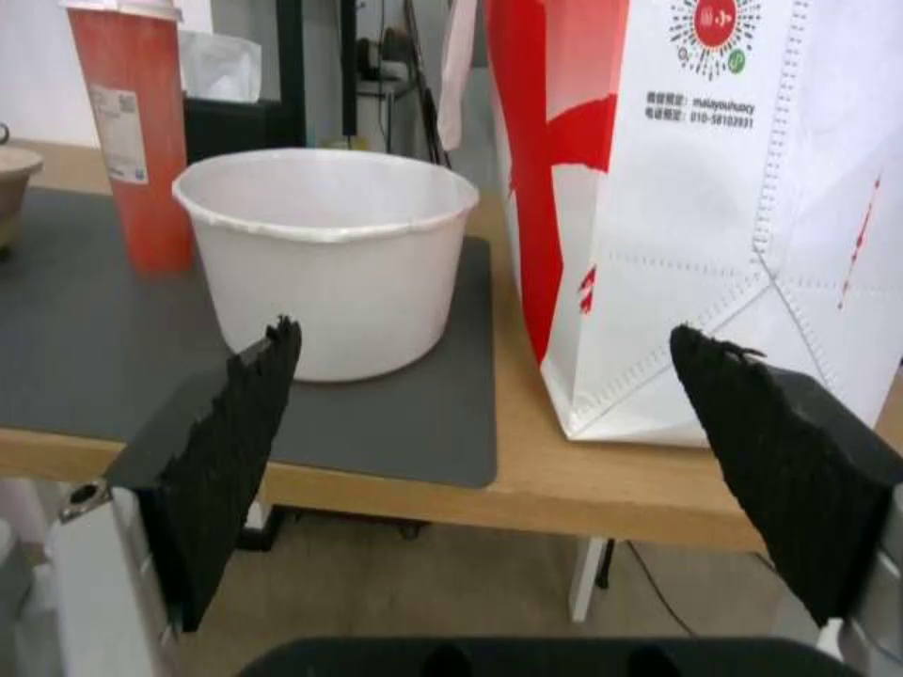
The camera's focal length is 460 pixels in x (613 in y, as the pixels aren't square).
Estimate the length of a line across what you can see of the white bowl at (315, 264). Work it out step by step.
True span: about 17.7 cm
Edge pixels: (202, 260), (455, 270)
Span in pixels = sqrt((455 - 202)^2 + (270 - 260)^2) = 253 px
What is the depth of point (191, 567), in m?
0.076
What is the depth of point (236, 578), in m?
1.129
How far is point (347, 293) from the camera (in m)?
0.296
